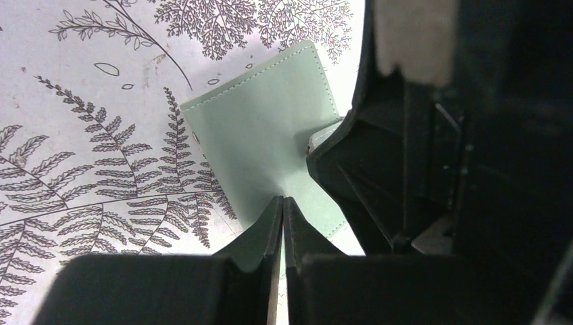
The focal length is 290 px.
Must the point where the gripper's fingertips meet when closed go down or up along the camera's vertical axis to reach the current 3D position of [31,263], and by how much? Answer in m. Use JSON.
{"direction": "down", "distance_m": 0.018}

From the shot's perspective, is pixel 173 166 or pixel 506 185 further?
pixel 173 166

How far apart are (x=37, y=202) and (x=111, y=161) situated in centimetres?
2.8

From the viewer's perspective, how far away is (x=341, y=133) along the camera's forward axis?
0.090 metres

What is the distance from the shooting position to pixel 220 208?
0.147 meters

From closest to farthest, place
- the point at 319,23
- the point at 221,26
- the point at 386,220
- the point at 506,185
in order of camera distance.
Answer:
the point at 506,185, the point at 386,220, the point at 221,26, the point at 319,23

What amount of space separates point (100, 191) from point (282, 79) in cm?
9.3

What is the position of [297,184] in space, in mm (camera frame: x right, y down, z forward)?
(5, 10, 157)

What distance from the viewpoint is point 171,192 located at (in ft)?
0.437

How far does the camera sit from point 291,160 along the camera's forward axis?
0.496 feet

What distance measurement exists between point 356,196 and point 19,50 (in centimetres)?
13.2

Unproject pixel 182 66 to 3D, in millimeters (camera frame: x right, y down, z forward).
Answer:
(-48, -45, 130)

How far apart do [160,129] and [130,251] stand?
0.180 ft

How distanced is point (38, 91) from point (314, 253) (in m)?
0.113

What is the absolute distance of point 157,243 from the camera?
132 millimetres

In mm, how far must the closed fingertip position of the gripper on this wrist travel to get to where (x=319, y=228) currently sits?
40

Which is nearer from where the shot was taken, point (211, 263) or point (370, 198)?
point (211, 263)

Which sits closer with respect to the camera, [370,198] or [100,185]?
[370,198]

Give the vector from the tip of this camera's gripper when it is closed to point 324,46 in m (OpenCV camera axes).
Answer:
(0.024, -0.090, 0.025)

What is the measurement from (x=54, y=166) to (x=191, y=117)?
0.054 metres

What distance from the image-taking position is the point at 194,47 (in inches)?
5.22

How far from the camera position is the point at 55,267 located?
0.112m

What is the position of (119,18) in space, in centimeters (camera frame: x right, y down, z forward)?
(-6.8, -5.9, 11.6)

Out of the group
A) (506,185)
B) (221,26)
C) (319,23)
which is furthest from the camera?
(319,23)

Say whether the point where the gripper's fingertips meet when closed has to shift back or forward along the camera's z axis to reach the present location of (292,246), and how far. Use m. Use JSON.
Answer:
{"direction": "back", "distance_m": 0.065}

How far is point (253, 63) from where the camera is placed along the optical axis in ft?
0.491

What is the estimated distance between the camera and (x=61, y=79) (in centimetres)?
10.7
